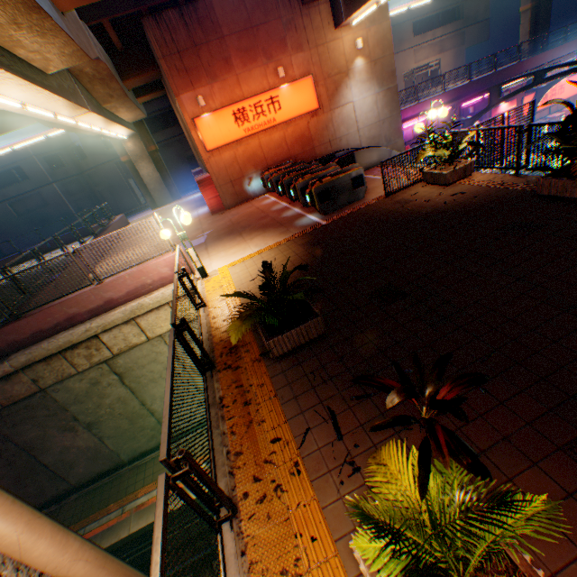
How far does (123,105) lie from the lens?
16375mm

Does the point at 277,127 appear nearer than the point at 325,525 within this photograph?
No

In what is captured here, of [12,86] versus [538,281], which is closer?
[538,281]

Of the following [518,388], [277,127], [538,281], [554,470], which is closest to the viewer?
[554,470]

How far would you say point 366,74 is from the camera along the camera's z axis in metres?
16.3

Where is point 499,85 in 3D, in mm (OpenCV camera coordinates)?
(13818, -13345, 18938)

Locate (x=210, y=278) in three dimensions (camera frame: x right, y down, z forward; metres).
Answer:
(-2.44, -0.32, 9.03)

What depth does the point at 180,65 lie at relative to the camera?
13.6m

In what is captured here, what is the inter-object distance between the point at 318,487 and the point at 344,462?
0.39m

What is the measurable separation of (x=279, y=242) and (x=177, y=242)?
7.06 meters

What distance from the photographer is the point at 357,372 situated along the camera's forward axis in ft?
13.8

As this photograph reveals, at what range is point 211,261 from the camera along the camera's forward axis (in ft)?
33.7

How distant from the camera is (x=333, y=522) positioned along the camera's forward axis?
282 cm

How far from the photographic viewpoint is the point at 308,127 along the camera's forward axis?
16453mm

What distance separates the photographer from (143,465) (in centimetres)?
1158

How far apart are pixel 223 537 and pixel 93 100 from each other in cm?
1798

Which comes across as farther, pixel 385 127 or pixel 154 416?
pixel 385 127

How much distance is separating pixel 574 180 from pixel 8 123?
23373 mm

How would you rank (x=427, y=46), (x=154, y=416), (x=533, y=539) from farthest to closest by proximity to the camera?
(x=427, y=46), (x=154, y=416), (x=533, y=539)

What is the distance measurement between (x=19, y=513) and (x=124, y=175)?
41.6 meters

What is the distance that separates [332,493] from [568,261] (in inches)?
203

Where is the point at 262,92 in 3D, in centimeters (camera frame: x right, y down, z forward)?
(-134, -1024, 1506)

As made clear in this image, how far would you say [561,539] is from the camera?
226cm
